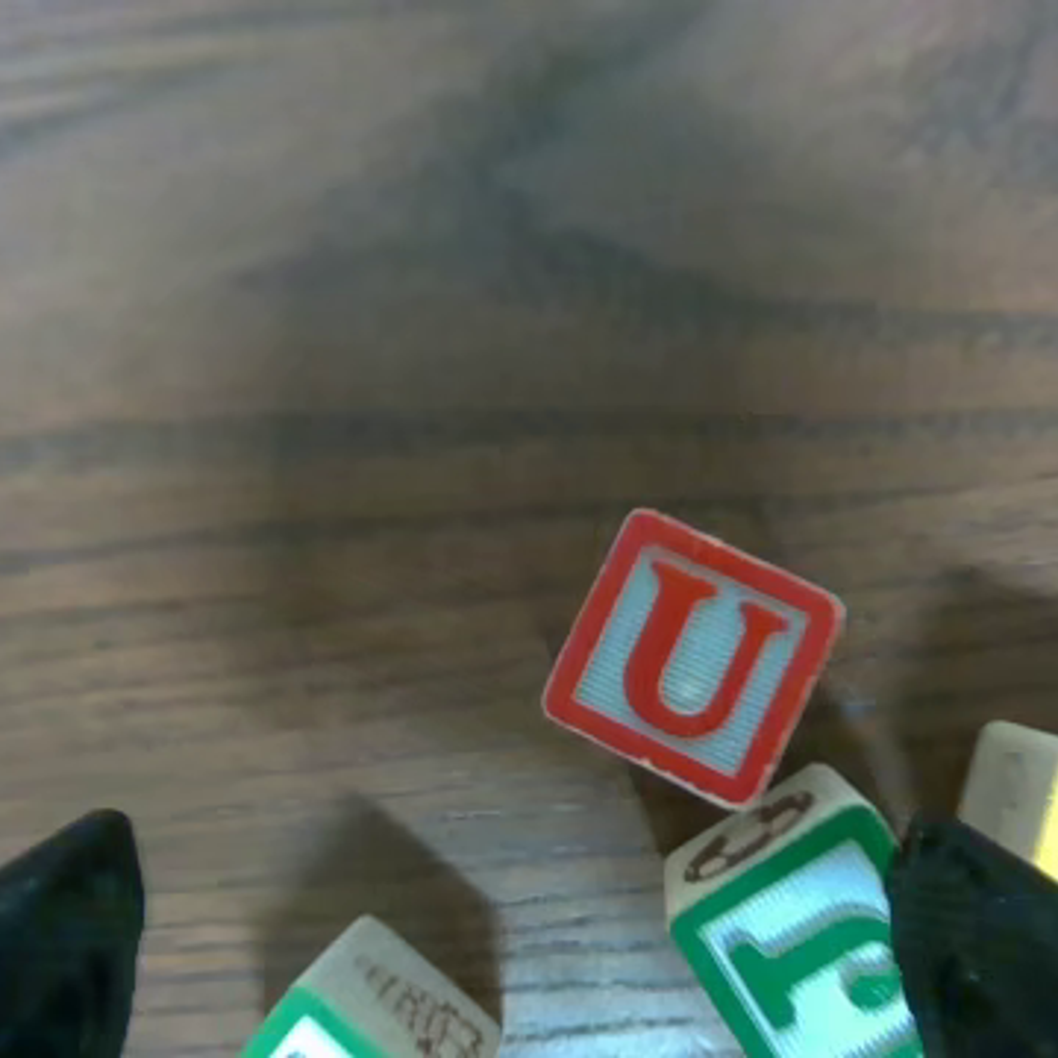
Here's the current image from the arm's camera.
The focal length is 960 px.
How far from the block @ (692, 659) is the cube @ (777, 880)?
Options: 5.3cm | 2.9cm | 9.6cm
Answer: 2.9cm
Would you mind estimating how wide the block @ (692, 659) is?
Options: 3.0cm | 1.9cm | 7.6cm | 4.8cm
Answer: 3.0cm
